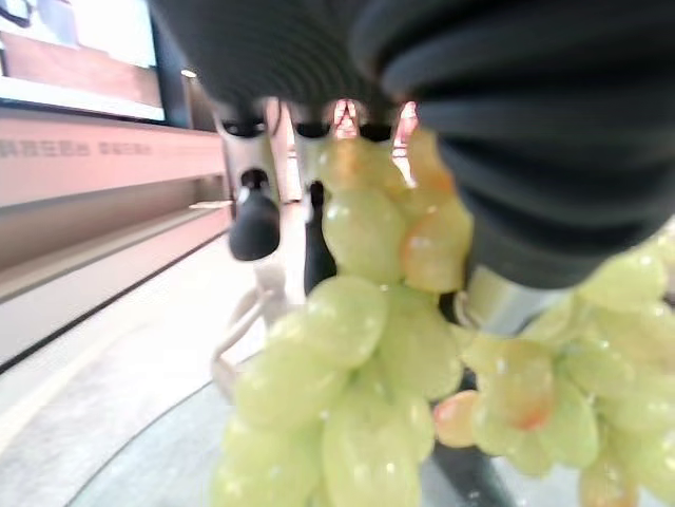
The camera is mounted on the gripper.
How much extra depth does the point at (29, 359) have over the point at (358, 128)? A rough figure will do.
39 in
Give me the range from the camera to the point at (51, 402). A rough figure will do.
35 in
Give the depth of the point at (251, 108) relative to the camera. A rough figure will do.
4 in
